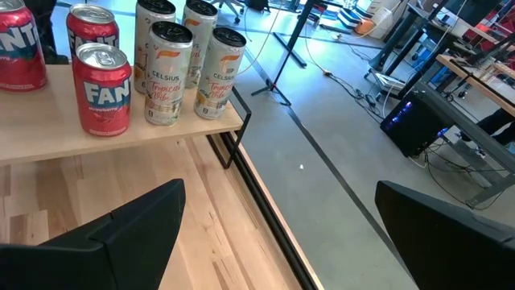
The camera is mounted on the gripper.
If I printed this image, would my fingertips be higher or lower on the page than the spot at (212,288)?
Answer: Higher
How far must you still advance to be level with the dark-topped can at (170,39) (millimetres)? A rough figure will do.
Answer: 270 mm
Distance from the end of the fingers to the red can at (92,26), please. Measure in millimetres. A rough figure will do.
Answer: 396 mm
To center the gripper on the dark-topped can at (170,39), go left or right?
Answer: Left
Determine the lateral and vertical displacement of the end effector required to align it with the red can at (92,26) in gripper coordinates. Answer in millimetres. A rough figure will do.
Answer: 248 mm to the left, then 84 mm up
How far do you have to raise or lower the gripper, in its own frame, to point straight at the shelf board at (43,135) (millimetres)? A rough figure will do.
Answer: 55 mm down
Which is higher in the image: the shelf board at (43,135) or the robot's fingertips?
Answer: The shelf board at (43,135)
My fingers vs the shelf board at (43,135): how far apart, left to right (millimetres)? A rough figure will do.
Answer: 308 mm to the left
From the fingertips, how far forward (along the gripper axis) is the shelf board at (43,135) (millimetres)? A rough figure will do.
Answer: 237 mm
